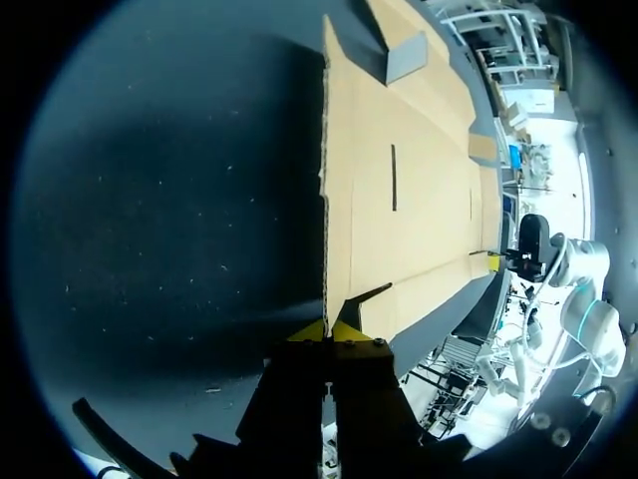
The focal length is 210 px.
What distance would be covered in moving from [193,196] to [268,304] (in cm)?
5.3

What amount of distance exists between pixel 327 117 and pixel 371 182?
0.053m

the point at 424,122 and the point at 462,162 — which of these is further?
the point at 462,162

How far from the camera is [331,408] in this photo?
0.389 feet

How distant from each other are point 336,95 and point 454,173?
178mm

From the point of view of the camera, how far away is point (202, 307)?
67 millimetres

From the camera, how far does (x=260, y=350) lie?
0.084 meters

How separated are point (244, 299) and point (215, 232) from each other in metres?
0.029

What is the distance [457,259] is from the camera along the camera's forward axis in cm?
21.0

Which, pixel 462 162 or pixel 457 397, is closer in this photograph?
pixel 462 162

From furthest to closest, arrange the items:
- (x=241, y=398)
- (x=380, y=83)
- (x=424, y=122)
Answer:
(x=424, y=122)
(x=380, y=83)
(x=241, y=398)

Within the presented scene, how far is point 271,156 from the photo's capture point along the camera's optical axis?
0.077 m

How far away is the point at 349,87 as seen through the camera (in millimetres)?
88

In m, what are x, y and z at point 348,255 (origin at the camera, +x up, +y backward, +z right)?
(-0.004, -0.102, 0.010)

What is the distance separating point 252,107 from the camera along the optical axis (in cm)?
6.7

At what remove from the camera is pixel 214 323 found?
0.071 metres

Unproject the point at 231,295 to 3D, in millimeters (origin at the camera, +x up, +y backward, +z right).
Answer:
(-19, -74, -37)

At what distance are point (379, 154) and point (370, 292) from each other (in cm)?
8.1

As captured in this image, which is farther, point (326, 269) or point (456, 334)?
point (456, 334)

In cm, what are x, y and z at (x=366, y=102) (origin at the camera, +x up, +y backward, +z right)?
(8.5, -10.0, 2.2)

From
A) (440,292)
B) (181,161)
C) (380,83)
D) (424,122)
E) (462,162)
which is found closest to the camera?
(181,161)

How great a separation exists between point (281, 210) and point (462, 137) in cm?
26.6

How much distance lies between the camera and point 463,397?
4.088 feet
